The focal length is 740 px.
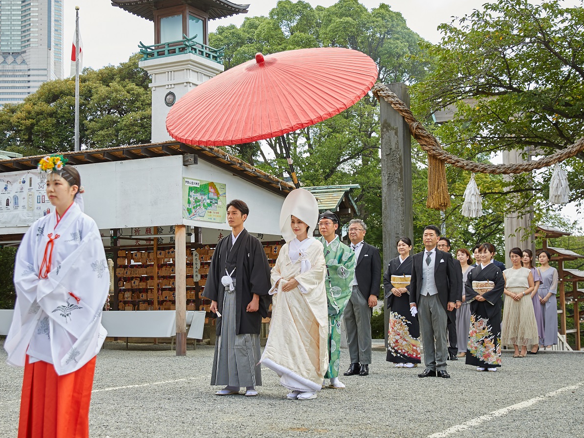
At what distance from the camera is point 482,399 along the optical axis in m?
6.66

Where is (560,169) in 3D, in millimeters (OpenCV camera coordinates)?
(4275, -791, 12162)

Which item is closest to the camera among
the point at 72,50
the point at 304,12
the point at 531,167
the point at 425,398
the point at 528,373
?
the point at 425,398

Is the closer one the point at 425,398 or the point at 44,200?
the point at 425,398

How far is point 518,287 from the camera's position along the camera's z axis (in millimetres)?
12012

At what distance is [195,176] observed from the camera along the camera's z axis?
504 inches

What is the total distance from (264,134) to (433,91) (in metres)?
9.20

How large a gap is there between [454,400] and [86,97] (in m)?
26.2

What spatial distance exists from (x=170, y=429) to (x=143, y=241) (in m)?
11.4

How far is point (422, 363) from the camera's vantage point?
10440 mm

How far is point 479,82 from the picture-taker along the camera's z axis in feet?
46.6

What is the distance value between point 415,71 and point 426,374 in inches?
954

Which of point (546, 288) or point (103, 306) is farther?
point (546, 288)

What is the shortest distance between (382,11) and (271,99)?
2558cm

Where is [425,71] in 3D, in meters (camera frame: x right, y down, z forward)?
(5.51, -6.10, 30.96)

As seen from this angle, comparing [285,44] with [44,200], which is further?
[285,44]

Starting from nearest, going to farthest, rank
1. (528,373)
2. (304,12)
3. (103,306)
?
(103,306) → (528,373) → (304,12)

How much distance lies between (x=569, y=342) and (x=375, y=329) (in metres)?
7.99

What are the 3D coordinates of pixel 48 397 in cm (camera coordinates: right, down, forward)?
(-135, 100, 407)

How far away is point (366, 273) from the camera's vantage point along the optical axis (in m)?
9.17

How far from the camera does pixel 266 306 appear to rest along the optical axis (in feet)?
23.8

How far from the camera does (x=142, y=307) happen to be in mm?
15430

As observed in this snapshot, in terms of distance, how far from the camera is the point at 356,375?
898 cm
